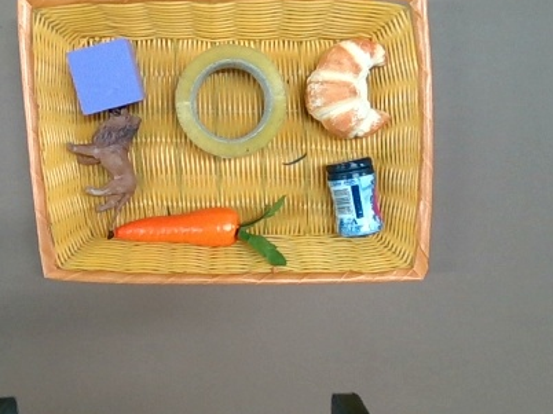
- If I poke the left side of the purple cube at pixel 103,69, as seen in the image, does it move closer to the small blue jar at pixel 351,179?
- Yes
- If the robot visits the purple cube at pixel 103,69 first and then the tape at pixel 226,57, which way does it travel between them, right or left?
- Right
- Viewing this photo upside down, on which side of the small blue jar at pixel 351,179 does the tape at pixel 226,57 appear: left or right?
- Right
